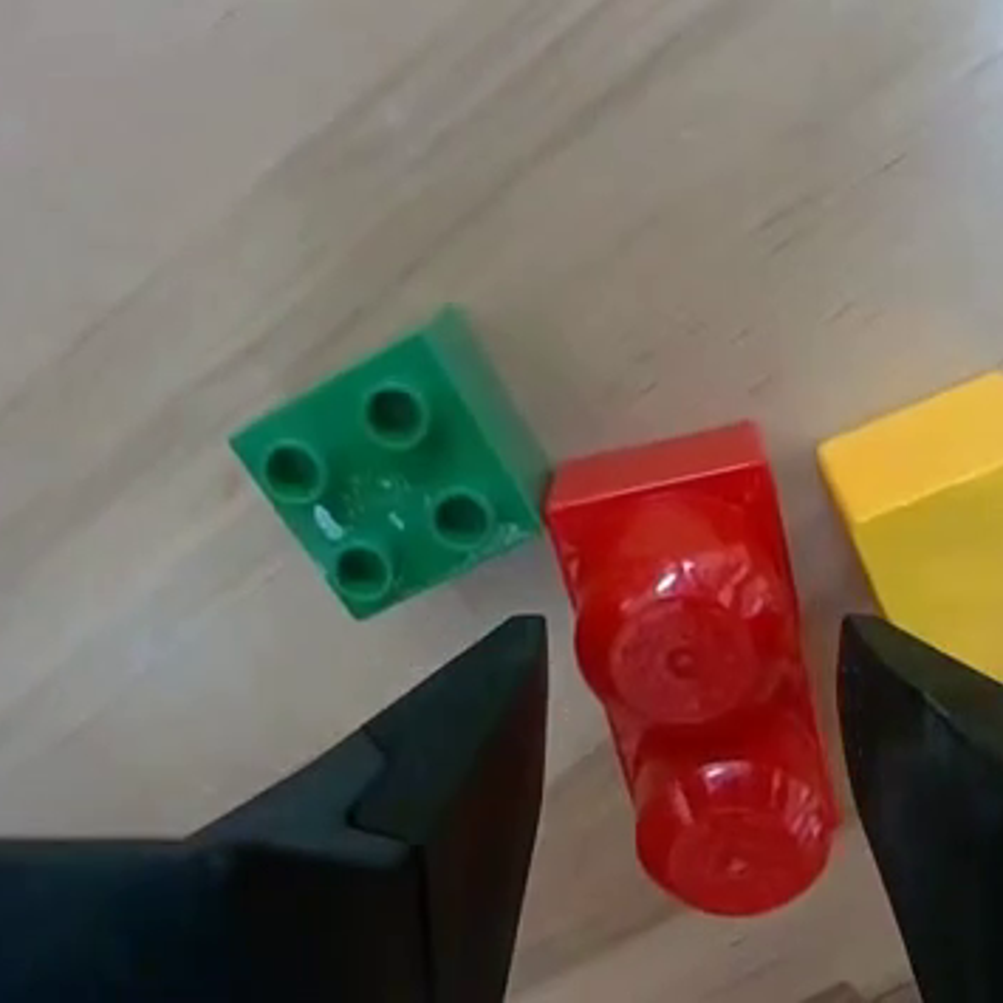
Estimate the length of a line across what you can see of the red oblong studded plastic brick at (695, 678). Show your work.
Actual span ≈ 2.7 cm
Edge pixels: (596, 700), (803, 656)
Apparent span = √((803 - 596)² + (700 - 656)²) = 212 px
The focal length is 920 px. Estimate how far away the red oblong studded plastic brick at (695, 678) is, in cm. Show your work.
Depth = focal length × actual span / apparent span = 920 × 2.7 / 212 = 11.7 cm
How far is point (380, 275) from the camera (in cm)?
13.1
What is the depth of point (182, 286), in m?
0.133
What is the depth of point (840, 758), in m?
0.157
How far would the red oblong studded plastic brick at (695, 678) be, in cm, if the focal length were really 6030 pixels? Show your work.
Depth = focal length × actual span / apparent span = 6030 × 2.7 / 212 = 76.8 cm
